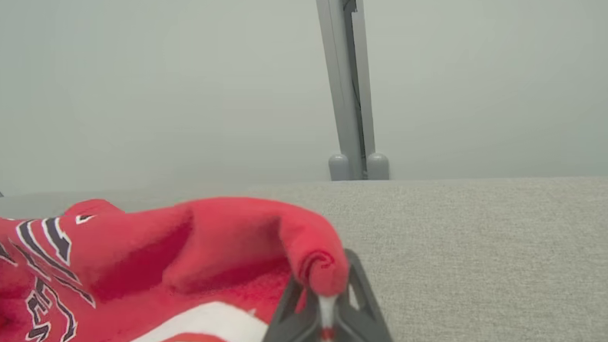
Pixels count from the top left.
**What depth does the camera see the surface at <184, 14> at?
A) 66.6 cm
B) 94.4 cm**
A)

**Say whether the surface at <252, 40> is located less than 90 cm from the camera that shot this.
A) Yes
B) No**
A)

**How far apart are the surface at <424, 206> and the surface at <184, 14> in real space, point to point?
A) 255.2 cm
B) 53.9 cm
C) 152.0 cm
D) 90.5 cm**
B)

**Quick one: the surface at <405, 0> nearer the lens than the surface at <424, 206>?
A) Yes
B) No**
B)

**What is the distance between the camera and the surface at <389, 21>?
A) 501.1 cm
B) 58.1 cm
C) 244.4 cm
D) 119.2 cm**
B)

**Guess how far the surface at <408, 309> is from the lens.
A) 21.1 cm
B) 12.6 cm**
A)

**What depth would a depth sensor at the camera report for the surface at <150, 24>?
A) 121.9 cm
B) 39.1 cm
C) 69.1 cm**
C)

